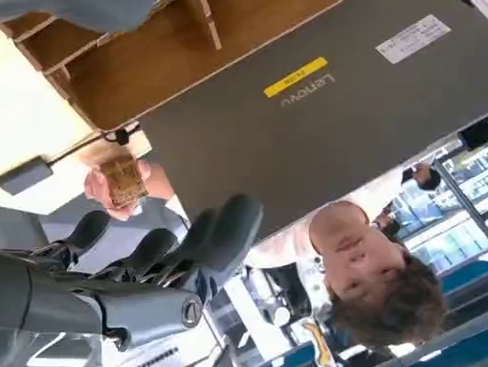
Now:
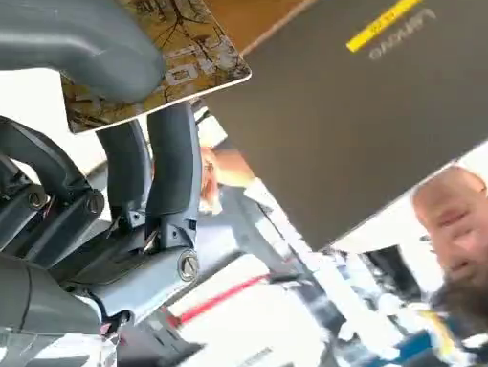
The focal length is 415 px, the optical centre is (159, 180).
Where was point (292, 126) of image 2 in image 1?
[212, 152]
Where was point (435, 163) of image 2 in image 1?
[319, 201]
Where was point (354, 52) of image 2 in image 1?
[270, 97]
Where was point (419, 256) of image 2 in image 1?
[311, 275]
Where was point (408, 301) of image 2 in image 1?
[297, 315]
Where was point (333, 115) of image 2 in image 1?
[247, 149]
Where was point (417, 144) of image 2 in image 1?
[308, 183]
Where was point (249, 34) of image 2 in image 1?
[183, 80]
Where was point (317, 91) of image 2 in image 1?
[237, 126]
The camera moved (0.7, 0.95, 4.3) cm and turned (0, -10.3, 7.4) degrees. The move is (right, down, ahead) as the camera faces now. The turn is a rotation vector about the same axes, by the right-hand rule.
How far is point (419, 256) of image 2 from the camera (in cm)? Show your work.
In image 1: (311, 275)
Lens distortion: small
With the camera's turn undone = (311, 275) rotated by (0, 10.3, -7.4) degrees = (415, 256)
Disparity in x = 415 - 419 = -4 px, too small to triangulate
Depth by eye ~ 183.9 cm
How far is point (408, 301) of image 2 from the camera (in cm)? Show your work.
In image 1: (297, 315)
Lens distortion: small
With the camera's turn undone = (297, 315) rotated by (0, 10.3, -7.4) degrees = (404, 301)
Disparity in x = 404 - 408 = -4 px, too small to triangulate
Depth by eye ~ 184.6 cm
